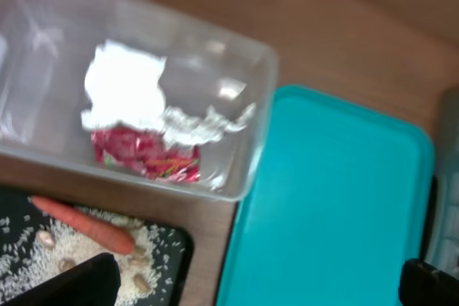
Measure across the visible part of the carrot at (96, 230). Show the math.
Physical span ~ 12.9 cm
Edges: (32, 198), (133, 248)
Span in the image = sqrt((133 - 32)**2 + (248 - 198)**2) = 113 px
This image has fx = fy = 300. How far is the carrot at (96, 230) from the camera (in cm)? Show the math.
Depth = focal length * physical span / span in the image = 300 * 12.9 / 113 = 34.2 cm
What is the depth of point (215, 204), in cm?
41.5
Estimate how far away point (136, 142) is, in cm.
37.5
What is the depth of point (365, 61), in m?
0.501
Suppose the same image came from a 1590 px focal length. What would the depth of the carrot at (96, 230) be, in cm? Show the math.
Depth = focal length * physical span / span in the image = 1590 * 12.9 / 113 = 181.5 cm
